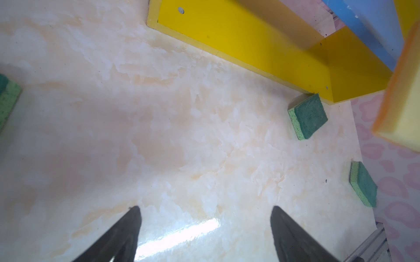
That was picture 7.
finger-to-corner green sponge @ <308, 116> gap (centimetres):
33.8
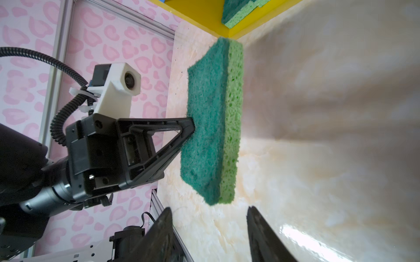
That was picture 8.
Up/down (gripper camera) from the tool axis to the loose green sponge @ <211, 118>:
up
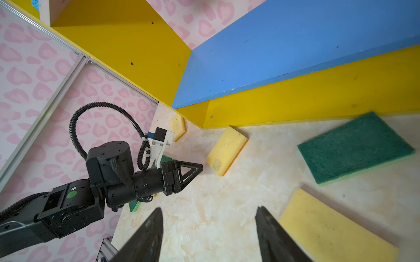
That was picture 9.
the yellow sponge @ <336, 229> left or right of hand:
right
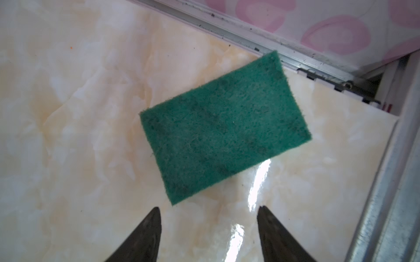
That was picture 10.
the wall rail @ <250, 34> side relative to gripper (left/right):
right
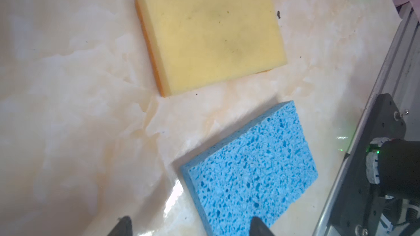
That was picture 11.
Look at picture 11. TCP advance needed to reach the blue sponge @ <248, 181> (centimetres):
5.2
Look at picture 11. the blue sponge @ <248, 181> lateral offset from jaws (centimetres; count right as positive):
4.8
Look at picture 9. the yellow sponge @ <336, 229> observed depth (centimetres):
19.9
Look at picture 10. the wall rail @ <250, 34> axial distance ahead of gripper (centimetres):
14.2
